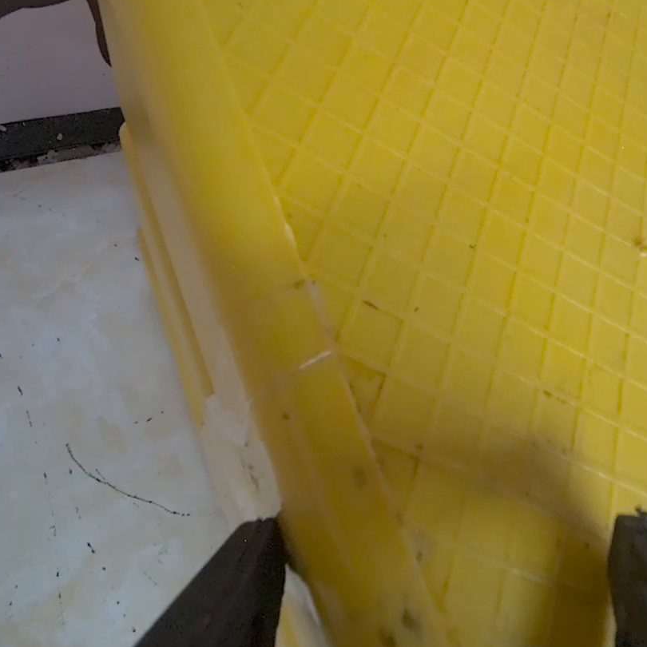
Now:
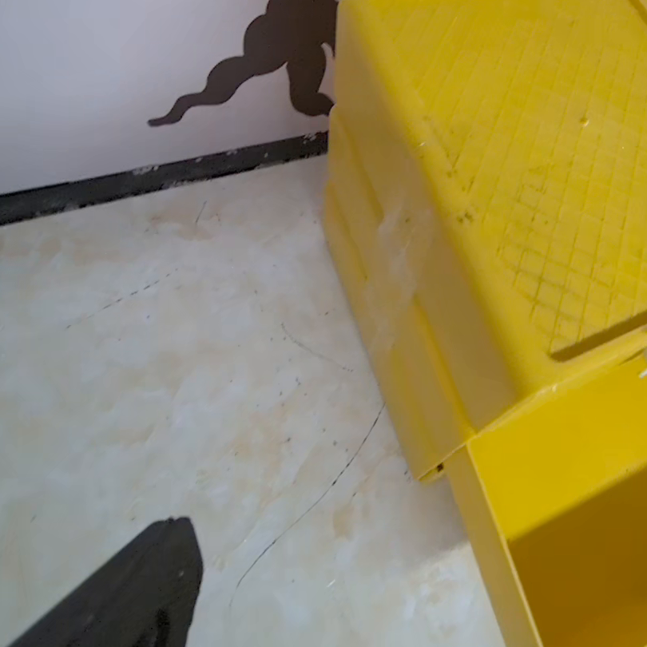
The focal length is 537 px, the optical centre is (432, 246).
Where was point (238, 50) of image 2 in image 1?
out of view
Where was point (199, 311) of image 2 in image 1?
out of view
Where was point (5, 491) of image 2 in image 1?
out of view
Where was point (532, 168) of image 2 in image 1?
[549, 389]
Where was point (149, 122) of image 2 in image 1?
out of view
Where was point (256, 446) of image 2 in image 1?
out of view
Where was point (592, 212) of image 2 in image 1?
out of view
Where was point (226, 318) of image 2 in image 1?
out of view
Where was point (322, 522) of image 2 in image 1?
out of view
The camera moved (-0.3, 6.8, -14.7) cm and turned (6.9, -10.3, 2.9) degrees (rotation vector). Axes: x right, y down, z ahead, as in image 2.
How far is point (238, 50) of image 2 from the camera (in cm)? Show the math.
Match in image 1: out of view, so can't triangulate
Depth by eye: about 42.6 cm
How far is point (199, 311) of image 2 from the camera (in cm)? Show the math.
Match in image 1: out of view, so can't triangulate
Depth by eye: about 39.7 cm
